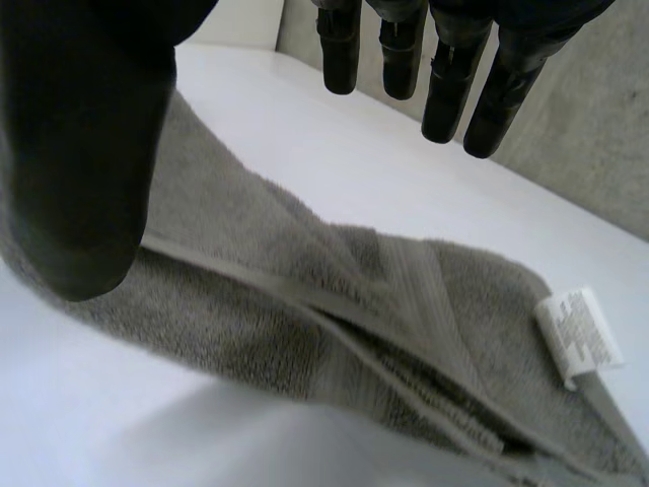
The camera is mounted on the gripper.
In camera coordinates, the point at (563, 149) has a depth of 0.57 metres.
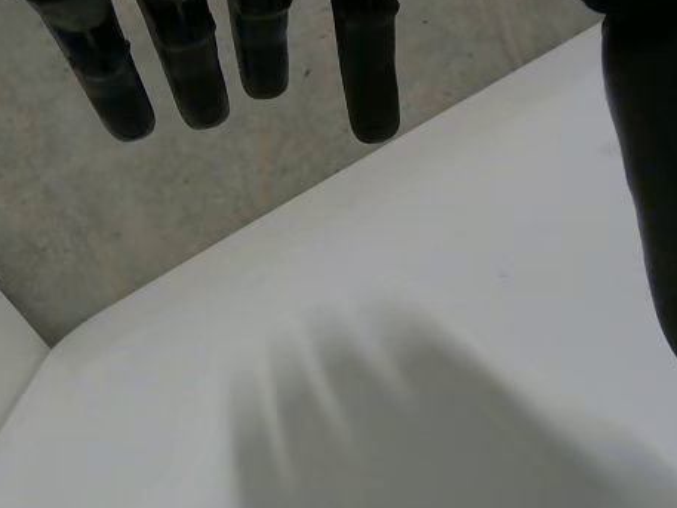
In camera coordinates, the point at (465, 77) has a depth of 0.61 metres.
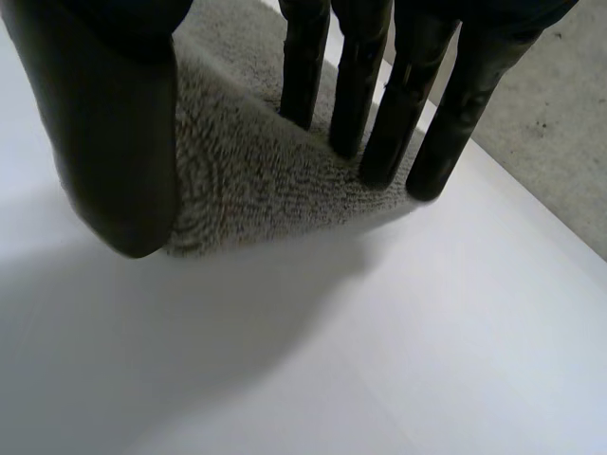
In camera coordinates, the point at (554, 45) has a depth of 0.50 metres.
